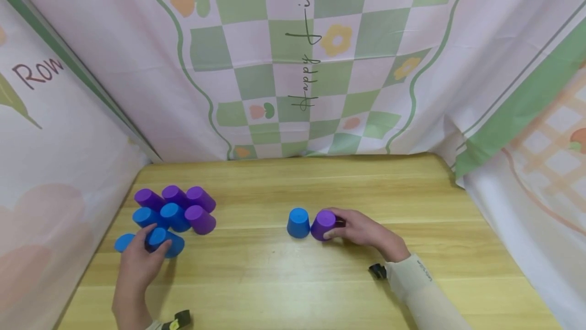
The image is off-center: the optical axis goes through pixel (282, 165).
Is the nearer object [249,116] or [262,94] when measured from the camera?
[262,94]

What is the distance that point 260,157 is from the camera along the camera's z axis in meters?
0.76

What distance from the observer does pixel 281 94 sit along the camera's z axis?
52.8 centimetres

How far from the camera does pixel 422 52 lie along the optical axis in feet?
1.49

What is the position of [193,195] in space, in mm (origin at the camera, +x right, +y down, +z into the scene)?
(-230, 87, 568)

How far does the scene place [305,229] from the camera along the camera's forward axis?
20.73 inches

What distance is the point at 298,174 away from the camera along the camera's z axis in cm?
69.6

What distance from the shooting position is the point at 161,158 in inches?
29.28

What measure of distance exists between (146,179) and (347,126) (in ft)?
2.16

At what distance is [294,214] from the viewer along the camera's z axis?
511 mm

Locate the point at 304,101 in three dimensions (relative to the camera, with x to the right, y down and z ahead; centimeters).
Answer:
(5.6, -17.3, 54.0)

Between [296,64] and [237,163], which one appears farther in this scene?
[237,163]

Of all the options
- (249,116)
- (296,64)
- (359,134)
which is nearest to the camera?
(296,64)

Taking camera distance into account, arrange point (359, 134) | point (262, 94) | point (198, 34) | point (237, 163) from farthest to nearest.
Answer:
1. point (237, 163)
2. point (359, 134)
3. point (262, 94)
4. point (198, 34)

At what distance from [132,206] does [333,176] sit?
0.61 metres

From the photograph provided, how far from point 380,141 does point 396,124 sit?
0.223 feet

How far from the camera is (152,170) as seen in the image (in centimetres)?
74.0

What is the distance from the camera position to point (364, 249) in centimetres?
52.8

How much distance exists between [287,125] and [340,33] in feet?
0.90

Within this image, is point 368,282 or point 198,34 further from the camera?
point 368,282

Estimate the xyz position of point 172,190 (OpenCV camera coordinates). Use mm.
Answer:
(-290, 74, 579)

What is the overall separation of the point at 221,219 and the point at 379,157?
1.772 ft

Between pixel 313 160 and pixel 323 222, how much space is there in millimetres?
294
